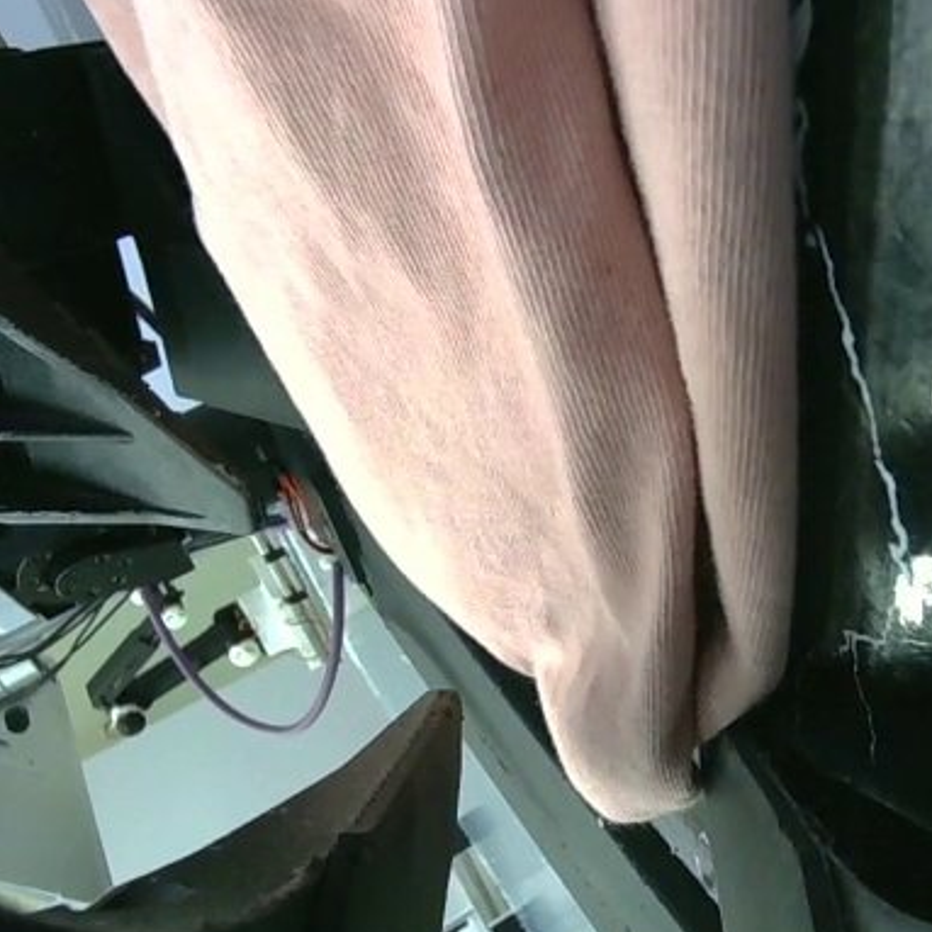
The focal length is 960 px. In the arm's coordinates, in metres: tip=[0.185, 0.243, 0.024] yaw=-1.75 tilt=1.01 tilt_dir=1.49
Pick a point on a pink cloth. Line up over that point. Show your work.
Pink cloth: pixel (497, 210)
Spot straight below the gripper: (580, 708)
Gap right in the picture ≈ -0.009 m
Gap up in the picture ≈ 0.083 m
Picture right, in the arm's axes = (cos(yaw), sin(yaw)) = (cos(-1.75), sin(-1.75)) = (-0.178, -0.984)
Picture up, in the arm's axes = (-sin(yaw), cos(yaw)) = (0.984, -0.178)
Move = gap right * picture right + gap up * picture up = -0.009 * (-0.178, -0.984) + 0.083 * (0.984, -0.178) = (0.083, -0.006) m
Goal = tip + move = (0.185, 0.243) + (0.083, -0.006) = (0.268, 0.237) m
Length of the move = sqrt(0.083^2 + (-0.006)^2) = 0.083 m
Lined up already (within 0.02 m)? 0.083 >= 0.02, so no
